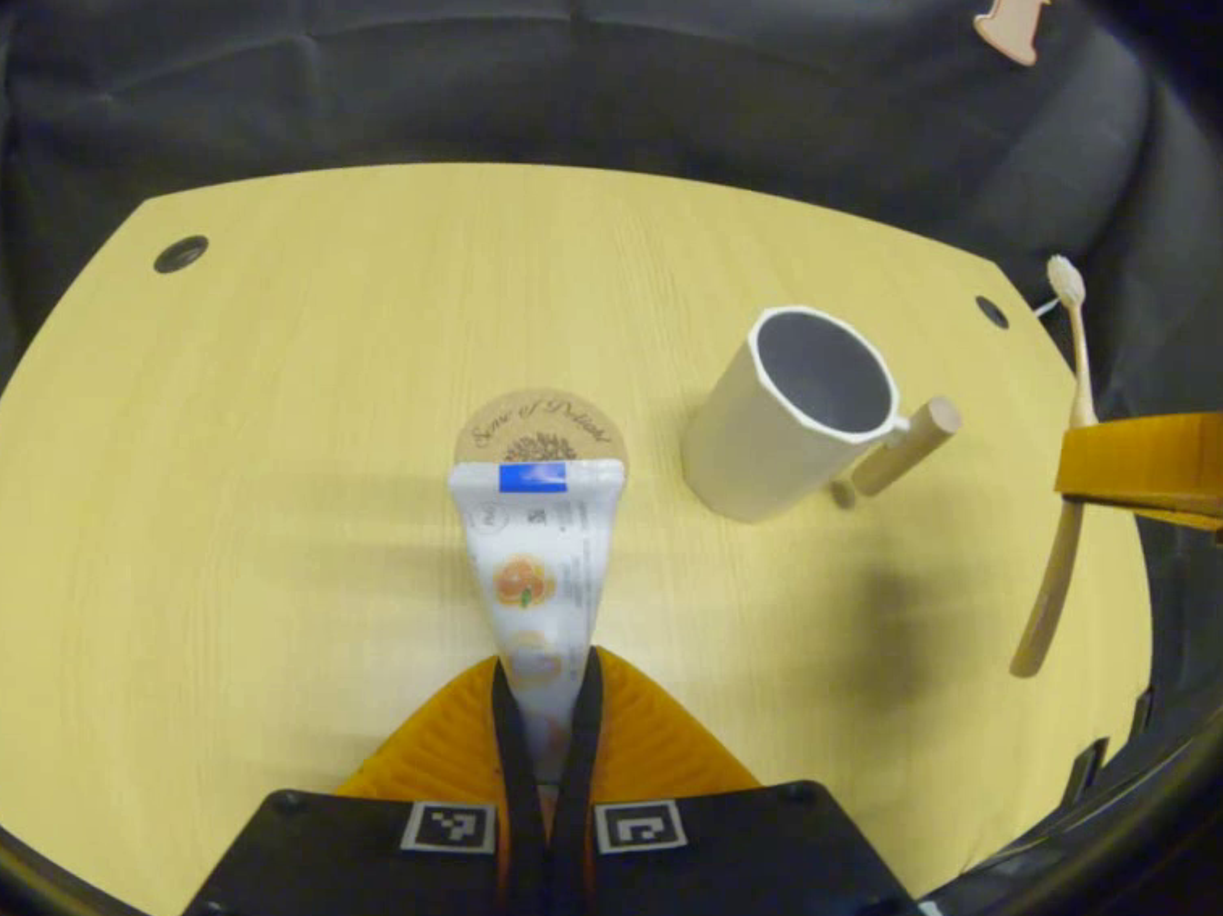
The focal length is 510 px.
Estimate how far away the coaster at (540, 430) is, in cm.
32.1
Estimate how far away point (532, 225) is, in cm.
45.3
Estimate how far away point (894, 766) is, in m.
0.197
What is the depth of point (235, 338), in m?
0.345
